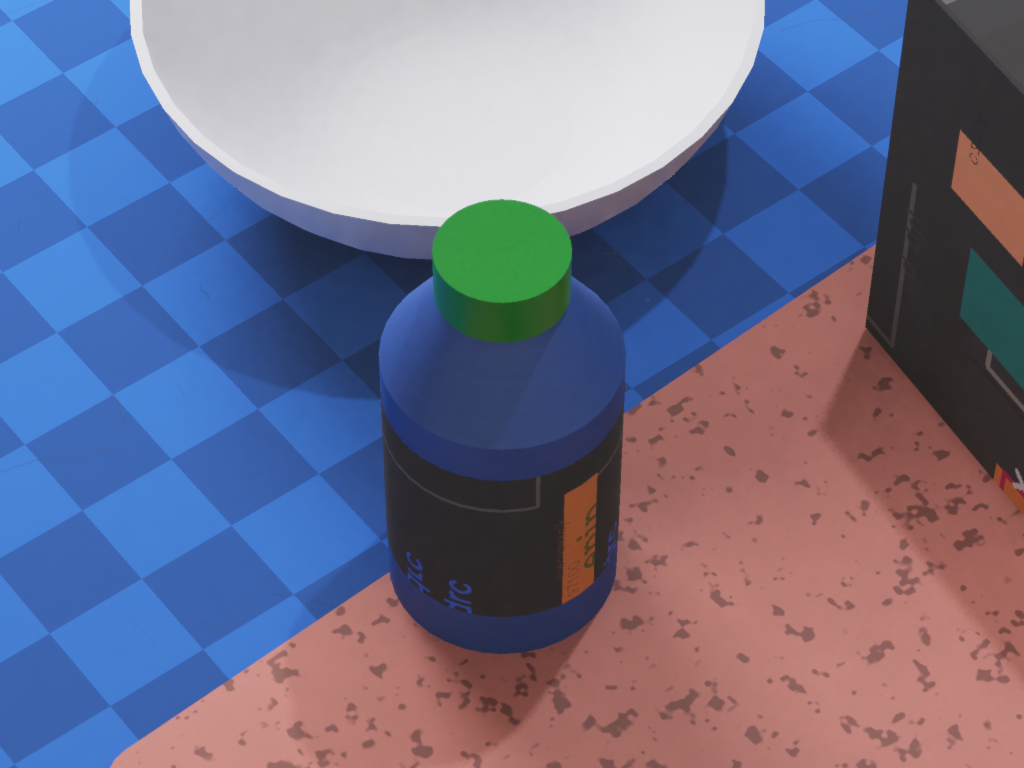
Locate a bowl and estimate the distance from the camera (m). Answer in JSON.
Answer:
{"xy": [443, 103], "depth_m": 0.864}

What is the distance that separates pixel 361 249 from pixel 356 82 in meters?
0.080

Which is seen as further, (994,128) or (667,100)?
(667,100)

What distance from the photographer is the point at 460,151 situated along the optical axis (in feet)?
2.797

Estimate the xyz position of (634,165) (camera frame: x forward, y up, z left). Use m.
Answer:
(0.836, 0.057, -0.032)

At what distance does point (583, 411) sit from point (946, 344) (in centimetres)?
12.3

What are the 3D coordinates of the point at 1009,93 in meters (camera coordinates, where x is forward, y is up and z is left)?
(0.704, 0.064, -0.110)

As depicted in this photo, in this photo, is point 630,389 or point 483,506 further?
point 630,389

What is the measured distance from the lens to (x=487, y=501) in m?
0.707

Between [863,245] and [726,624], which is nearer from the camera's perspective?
[726,624]

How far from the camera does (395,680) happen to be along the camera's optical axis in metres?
0.747

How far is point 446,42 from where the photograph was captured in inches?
34.61

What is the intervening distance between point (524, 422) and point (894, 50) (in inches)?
9.44

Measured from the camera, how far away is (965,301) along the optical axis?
761mm

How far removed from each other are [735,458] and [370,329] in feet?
0.331

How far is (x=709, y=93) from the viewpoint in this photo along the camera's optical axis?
83.0 centimetres

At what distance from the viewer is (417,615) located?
75.5 cm

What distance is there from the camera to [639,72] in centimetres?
86.2
